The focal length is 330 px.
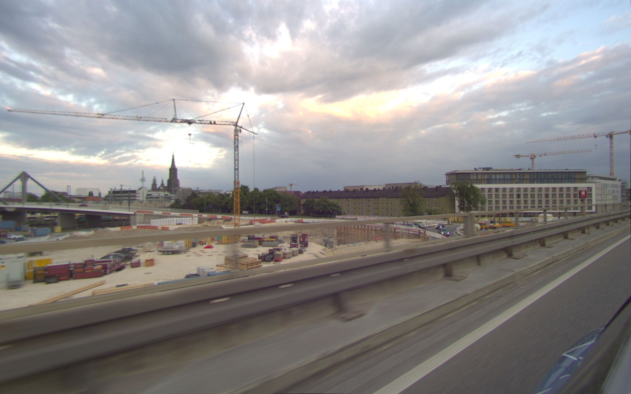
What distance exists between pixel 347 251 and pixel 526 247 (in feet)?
189

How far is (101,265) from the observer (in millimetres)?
44164

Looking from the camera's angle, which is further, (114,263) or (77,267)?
(114,263)

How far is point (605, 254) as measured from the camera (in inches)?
325

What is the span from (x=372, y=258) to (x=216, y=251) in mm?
27137

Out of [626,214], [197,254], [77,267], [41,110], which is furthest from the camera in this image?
[41,110]

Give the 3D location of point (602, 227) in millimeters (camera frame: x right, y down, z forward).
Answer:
(11995, 1340, 13447)

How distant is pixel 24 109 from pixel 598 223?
105265 millimetres

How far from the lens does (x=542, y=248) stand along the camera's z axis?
7991 millimetres

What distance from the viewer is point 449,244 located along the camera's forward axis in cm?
6812

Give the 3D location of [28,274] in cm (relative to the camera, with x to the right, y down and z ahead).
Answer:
(-3704, 1028, 4272)

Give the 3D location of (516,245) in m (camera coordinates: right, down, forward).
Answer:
(4.65, 1.14, 7.40)

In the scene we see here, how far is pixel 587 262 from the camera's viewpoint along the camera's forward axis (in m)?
7.21

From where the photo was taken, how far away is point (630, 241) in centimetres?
1047

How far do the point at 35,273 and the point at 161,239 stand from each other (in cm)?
2119

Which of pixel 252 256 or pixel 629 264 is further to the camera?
pixel 252 256

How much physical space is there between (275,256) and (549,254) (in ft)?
140

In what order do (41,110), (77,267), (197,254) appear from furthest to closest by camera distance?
(41,110)
(197,254)
(77,267)

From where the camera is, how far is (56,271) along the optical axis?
41.6 metres

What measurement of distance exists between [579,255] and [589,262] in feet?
3.37

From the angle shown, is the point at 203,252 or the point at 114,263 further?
the point at 203,252

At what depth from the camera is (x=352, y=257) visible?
5738 cm

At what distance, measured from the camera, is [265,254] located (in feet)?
160
